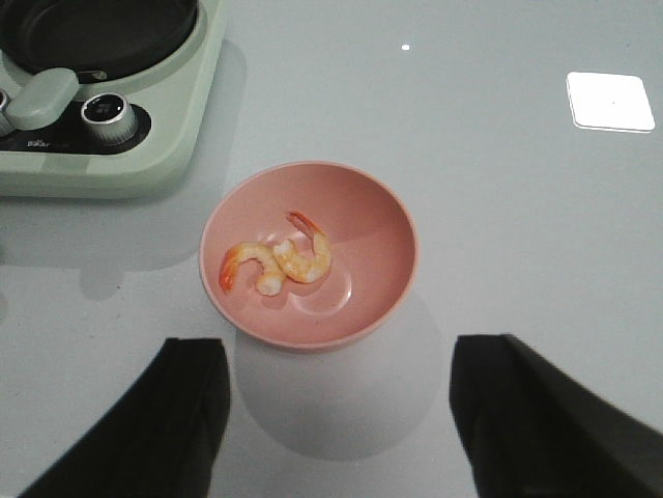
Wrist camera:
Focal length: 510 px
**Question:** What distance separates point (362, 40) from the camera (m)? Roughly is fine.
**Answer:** 0.51m

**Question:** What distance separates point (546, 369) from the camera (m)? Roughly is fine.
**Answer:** 0.09m

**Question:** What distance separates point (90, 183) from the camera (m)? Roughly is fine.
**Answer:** 0.35m

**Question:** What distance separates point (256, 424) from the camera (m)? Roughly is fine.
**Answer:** 0.31m

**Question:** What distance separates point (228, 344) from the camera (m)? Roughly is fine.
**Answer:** 0.34m

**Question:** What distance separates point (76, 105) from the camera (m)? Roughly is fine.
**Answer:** 0.38m

